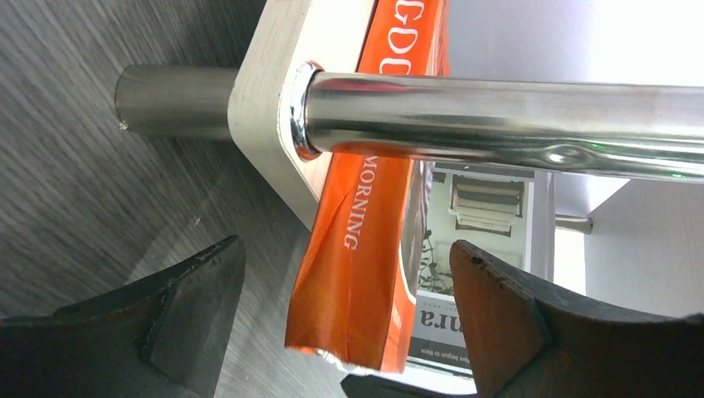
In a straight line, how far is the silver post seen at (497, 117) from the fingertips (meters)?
approx. 0.080 m
